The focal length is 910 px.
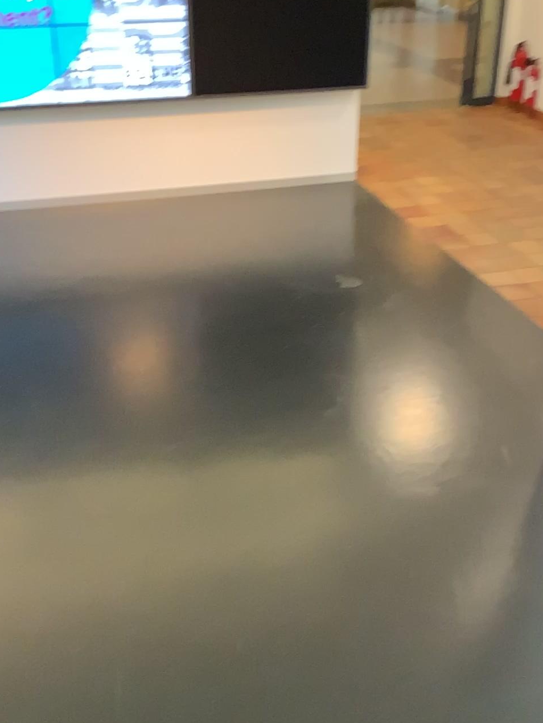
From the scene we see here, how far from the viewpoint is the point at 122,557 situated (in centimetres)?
372

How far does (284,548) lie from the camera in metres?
3.77

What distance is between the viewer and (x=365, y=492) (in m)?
4.11

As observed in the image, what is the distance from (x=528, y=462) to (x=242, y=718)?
1.96 metres

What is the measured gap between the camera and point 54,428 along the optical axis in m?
4.57

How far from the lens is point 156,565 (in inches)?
145

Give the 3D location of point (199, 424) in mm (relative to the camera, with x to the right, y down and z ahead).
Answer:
(-365, 321, 4618)

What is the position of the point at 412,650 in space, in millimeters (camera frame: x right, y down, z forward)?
(503, 1030, 3267)

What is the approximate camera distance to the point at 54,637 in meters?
3.32

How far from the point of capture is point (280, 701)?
10.1 feet

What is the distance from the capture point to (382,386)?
194 inches

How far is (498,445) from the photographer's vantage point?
4422mm

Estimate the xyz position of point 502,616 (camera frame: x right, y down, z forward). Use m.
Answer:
(0.86, 0.95, 3.42)
